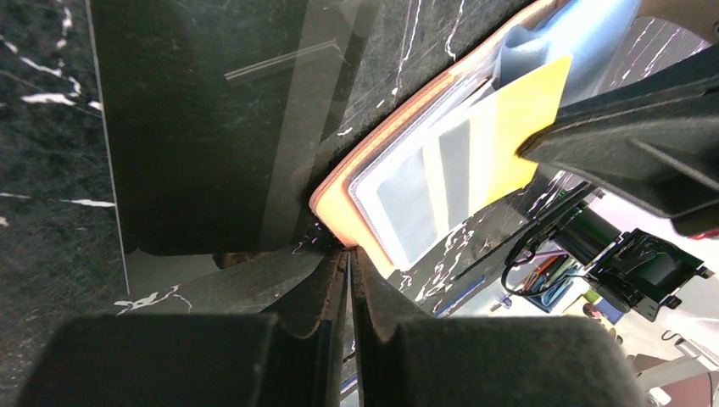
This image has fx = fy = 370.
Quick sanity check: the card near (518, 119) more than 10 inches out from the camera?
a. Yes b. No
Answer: b.
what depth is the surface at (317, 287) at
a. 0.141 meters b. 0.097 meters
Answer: b.
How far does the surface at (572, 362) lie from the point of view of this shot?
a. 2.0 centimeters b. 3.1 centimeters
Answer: b.
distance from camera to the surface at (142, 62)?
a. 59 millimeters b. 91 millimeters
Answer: a.
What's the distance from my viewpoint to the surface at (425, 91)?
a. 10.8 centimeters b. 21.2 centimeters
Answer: a.
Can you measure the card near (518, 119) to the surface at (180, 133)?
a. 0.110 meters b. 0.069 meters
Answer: a.
